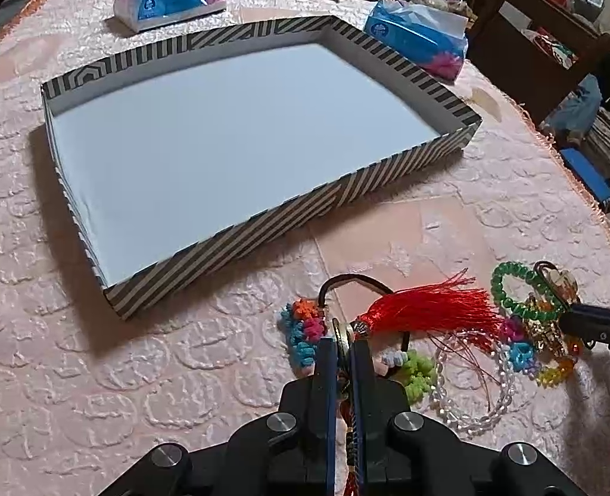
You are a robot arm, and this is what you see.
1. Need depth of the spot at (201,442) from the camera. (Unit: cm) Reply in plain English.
Somewhere near 15.4 cm.
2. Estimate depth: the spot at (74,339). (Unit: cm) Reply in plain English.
That's 16.9 cm.
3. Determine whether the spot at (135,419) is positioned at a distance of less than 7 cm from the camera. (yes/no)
No.
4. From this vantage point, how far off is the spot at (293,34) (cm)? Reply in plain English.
About 36.7 cm from the camera.
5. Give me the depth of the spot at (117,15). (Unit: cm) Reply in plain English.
Depth: 38.2 cm.
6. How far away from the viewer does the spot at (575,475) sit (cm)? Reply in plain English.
Somewhere near 16.1 cm.
